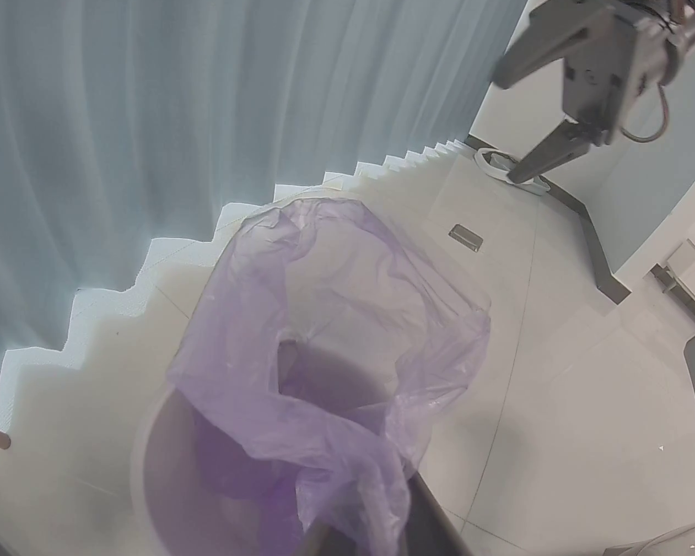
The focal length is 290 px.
Between point (140, 176) and point (451, 142), the lens is nearest to point (140, 176).
Point (570, 176) is at a depth of 168.9 centimetres.
Seen from the camera, point (612, 260) lies at a depth of 102.5 centimetres.
The picture puts point (419, 119) at a depth of 121.1 centimetres.
In this image, the depth of point (402, 133) is roughly 117.5 centimetres.
